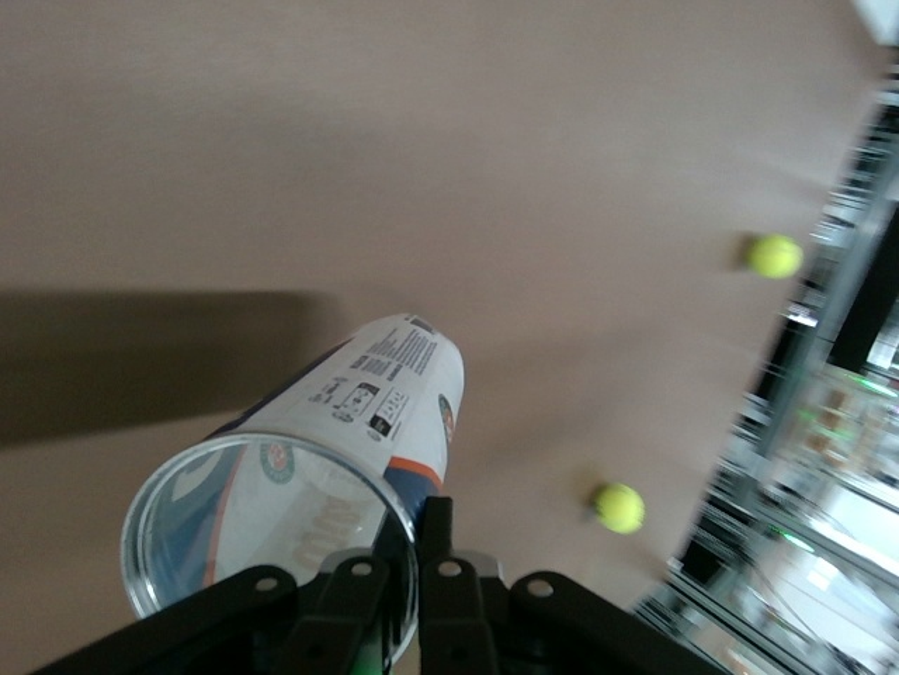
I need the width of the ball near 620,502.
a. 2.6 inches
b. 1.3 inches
a
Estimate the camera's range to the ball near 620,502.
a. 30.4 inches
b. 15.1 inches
a
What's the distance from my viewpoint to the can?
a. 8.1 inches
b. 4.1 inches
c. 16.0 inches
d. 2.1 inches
a
